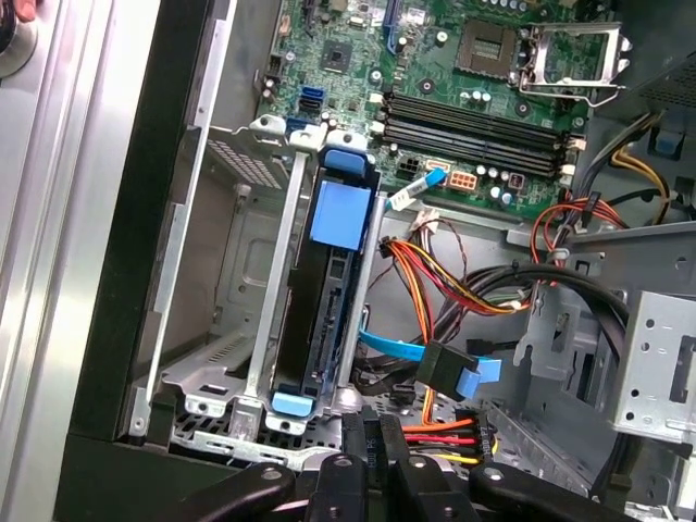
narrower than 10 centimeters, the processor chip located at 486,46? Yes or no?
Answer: Yes
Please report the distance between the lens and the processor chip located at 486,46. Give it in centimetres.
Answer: Depth: 32.2 centimeters.
